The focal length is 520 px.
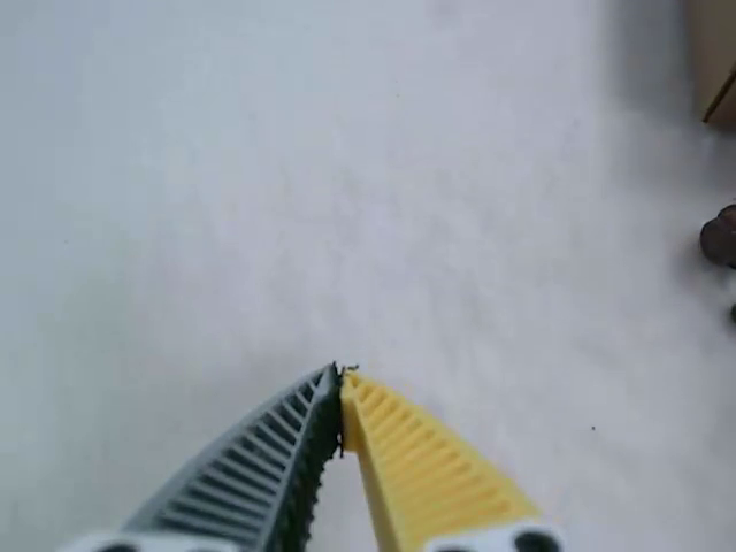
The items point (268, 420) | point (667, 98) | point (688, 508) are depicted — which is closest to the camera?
point (268, 420)

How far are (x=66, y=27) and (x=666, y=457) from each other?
1.041 ft

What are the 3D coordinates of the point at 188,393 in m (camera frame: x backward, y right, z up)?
(-0.176, -0.061, -0.040)

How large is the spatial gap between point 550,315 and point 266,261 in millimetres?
105

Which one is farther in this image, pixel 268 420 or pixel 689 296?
pixel 689 296

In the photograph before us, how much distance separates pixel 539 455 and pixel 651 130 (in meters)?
0.138

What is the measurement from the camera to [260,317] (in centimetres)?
18.6

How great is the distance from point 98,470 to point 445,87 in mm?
197

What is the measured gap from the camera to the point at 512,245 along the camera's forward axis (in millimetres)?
192

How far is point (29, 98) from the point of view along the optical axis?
9.41 inches

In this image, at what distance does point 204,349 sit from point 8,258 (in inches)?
3.58

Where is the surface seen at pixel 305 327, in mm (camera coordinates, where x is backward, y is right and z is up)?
(-184, -23, -18)

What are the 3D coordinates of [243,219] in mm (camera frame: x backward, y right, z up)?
(-204, -50, 22)

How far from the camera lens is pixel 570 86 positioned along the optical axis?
0.222 meters

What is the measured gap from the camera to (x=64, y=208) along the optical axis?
0.693 ft

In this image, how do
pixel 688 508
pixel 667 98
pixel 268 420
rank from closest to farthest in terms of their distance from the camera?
pixel 268 420
pixel 688 508
pixel 667 98

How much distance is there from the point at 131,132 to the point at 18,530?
0.156 m

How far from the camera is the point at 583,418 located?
0.166 metres

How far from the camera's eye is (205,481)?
3.50 inches

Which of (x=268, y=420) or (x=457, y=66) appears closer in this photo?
(x=268, y=420)

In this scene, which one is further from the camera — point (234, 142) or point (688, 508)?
point (234, 142)

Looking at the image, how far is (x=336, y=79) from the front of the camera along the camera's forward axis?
0.233m

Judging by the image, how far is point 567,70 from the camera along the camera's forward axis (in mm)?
226
